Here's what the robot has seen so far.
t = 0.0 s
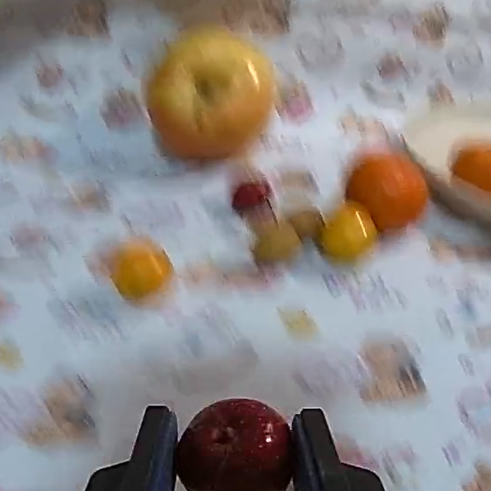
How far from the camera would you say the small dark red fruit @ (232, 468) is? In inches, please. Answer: 4.3 inches.
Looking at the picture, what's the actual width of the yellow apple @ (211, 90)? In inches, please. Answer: 3.3 inches.
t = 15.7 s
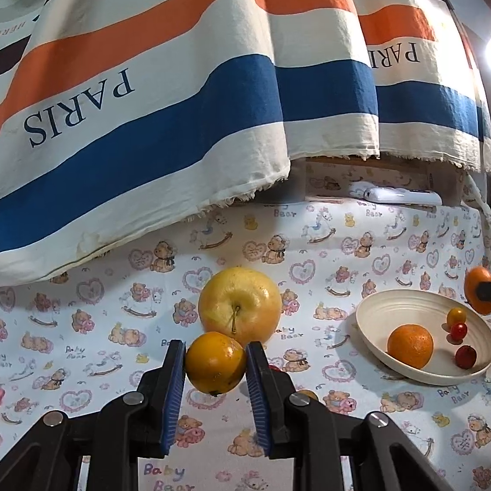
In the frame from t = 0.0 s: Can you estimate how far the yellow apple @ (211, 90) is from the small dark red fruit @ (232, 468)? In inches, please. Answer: 10.7 inches.
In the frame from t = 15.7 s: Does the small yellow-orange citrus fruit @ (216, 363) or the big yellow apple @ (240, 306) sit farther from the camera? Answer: The big yellow apple.
